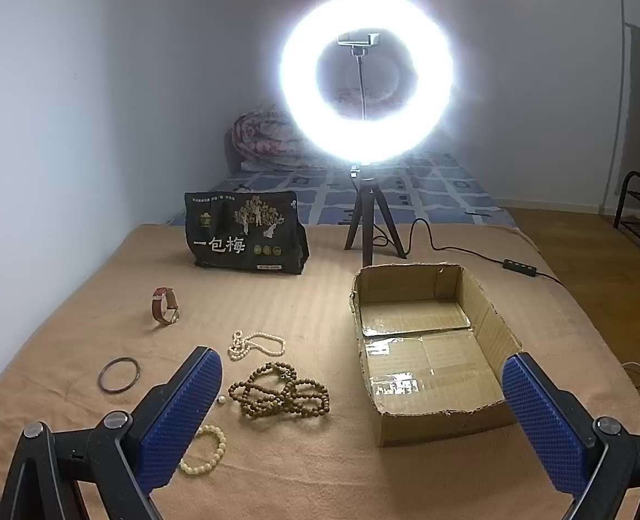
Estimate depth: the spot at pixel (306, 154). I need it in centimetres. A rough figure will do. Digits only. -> 132
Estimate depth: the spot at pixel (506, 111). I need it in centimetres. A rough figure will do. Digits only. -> 152
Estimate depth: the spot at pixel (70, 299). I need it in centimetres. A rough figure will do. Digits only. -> 56
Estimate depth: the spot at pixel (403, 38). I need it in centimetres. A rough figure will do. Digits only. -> 42
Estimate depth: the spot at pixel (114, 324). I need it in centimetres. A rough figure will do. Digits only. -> 50
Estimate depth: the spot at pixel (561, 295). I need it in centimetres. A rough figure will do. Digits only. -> 49
